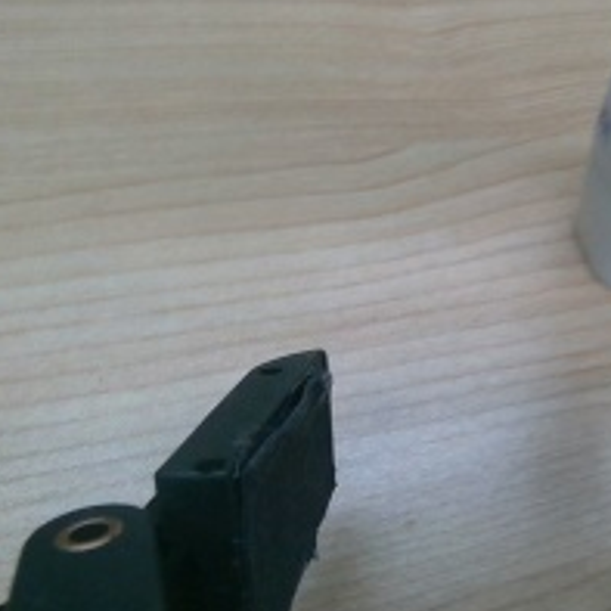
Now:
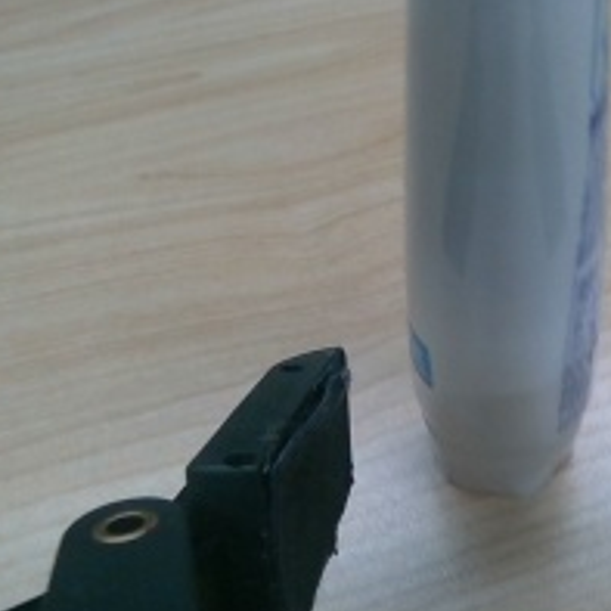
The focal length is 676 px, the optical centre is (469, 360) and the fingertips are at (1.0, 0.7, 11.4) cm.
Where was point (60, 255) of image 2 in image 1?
[152, 14]
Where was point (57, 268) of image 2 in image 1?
[149, 25]
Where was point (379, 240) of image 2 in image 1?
[508, 52]
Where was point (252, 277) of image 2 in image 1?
[370, 65]
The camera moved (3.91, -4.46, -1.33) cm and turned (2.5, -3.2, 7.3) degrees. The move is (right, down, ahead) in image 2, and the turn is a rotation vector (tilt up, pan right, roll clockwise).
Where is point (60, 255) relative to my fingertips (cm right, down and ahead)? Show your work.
Same point in image 1: (152, 14)
Lens distortion: small
Corrected for the turn = (152, 14) rotated by (-2.5, 3.2, -7.3) degrees = (165, 97)
Disparity in y = 97 - 255 = -158 px
Pixels from centre = 97 - 360 = -263 px
Depth = (focal length · move down - pixels from centre · move ahead) / disparity = (676 · (-4.46) - (-263) · (-1.33)) / (-158) = (-3014.96 - 349.79) / (-158) = -3364.75 / (-158) = 21.3 cm
Right of the camera = (x - centre x) · depth / focal length = (60 - 469) · 21.3 / 676 = -12.9 cm
Down from the camera = (y - centre y) · depth / focal length = (255 - 360) · 21.3 / 676 = -3.3 cm
Offset = (right, down, depth) - fingertips = (-12.9, -3.3, 21.3) - (1.0, 0.7, 11.4) = (-13.9, -4.0, 9.9) cm
Is that point where the fingertips would close? no
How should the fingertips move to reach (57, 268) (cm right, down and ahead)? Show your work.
Same point in image 1: (149, 25)
Lens distortion: small
Corrected for the turn = (149, 25) rotated by (-2.5, 3.2, -7.3) degrees = (163, 108)
Disparity in y = 108 - 268 = -160 px
Pixels from centre = 108 - 360 = -252 px
Depth = (focal length · move down - pixels from centre · move ahead) / disparity = (676 · (-4.46) - (-252) · (-1.33)) / (-160) = (-3014.96 - 335.16) / (-160) = -3350.12 / (-160) = 20.9 cm
Right of the camera ≈ -12.9 cm
Down from the camera ≈ -2.9 cm
Offset = (right, down, depth) - fingertips = (-12.9, -2.9, 20.9) - (1.0, 0.7, 11.4) = (-13.9, -3.6, 9.5) cm
Is that point where the fingertips would close? no
